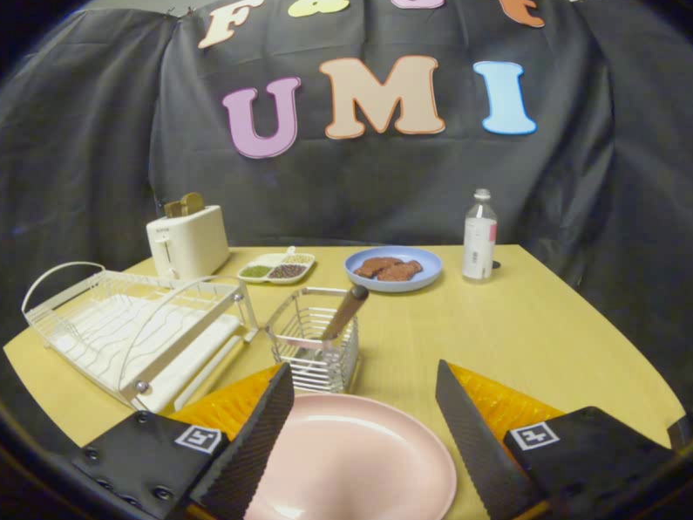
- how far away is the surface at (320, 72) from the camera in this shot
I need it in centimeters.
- 71.0 centimeters
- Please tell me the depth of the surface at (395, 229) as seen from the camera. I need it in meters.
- 0.860 meters
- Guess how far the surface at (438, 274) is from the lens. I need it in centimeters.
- 53.2 centimeters
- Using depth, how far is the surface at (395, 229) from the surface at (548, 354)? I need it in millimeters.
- 634 millimeters
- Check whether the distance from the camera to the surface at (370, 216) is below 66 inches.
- yes
